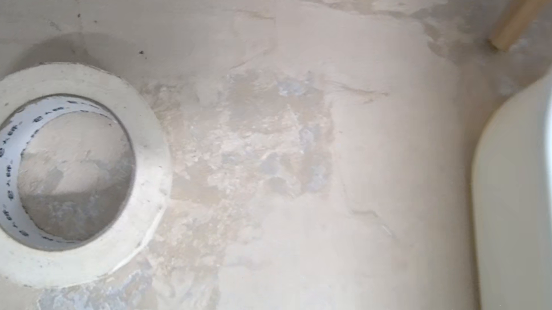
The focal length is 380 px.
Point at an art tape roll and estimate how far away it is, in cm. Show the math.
Position in the image: (48, 92)
Edge pixels: (23, 71), (96, 277)
Apparent size = sqrt((96 - 23)^2 + (277 - 71)^2) = 219 px
Real size ≈ 11.3 cm
Distance from the camera = focal length * real size / apparent size = 380 * 11.3 / 219 = 19.6 cm
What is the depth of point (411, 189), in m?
0.26
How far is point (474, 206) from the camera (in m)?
0.25
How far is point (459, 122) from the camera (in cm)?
27.2
